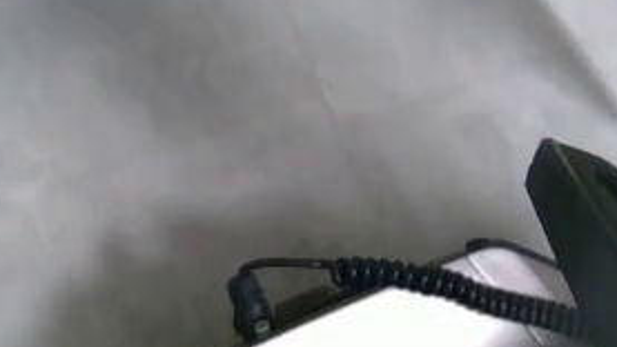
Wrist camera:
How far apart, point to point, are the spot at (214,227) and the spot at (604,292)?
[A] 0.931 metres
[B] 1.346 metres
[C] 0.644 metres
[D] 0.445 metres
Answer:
C
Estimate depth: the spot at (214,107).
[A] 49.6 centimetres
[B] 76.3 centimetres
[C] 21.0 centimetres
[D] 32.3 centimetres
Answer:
B
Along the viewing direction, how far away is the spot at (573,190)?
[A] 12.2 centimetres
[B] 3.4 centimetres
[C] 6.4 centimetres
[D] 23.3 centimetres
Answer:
A
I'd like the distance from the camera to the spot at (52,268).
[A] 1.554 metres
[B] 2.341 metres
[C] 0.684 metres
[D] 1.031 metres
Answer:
C
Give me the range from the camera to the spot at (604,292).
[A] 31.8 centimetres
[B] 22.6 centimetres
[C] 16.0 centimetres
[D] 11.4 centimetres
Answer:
D
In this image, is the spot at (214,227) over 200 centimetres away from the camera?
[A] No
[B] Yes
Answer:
A
